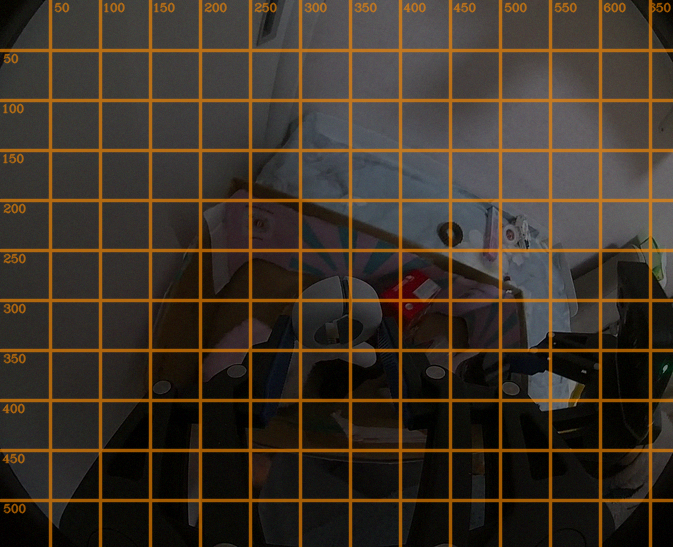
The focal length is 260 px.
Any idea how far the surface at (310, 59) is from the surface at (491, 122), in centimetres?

29.9 centimetres.

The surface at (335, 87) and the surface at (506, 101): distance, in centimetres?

27.2 centimetres.

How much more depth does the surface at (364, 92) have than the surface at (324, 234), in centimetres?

7.5 centimetres.

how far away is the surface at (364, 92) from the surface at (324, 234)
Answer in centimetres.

25.9 centimetres.

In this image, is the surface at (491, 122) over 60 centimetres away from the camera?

Nope.

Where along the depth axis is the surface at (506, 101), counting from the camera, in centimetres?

26.5 centimetres.

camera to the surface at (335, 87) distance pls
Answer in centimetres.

31.7 centimetres.

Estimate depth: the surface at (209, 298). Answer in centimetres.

23.7 centimetres.

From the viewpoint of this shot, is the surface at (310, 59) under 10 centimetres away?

Nope.

